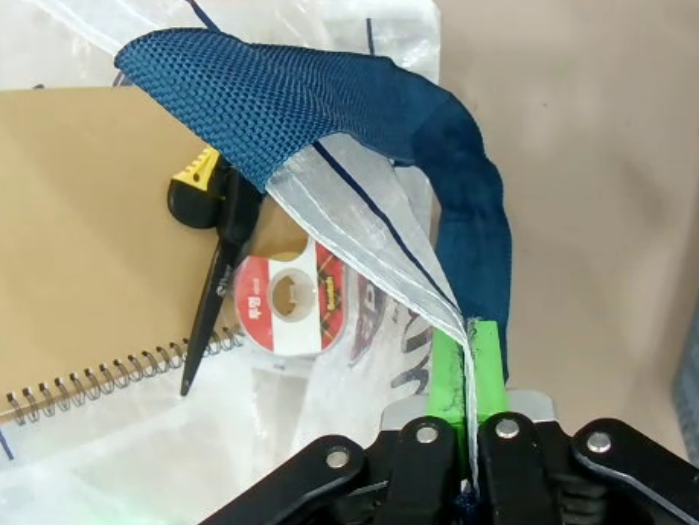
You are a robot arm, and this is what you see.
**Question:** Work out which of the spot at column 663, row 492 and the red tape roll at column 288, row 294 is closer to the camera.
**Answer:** the spot at column 663, row 492

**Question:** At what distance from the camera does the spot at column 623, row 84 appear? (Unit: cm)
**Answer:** approximately 20.6 centimetres

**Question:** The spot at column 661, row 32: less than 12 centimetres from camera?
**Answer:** no

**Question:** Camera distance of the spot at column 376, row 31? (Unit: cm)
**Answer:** approximately 21.7 centimetres

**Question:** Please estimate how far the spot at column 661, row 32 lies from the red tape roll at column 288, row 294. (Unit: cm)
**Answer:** approximately 19.4 centimetres

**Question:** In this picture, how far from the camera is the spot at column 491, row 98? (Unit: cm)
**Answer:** approximately 22.5 centimetres

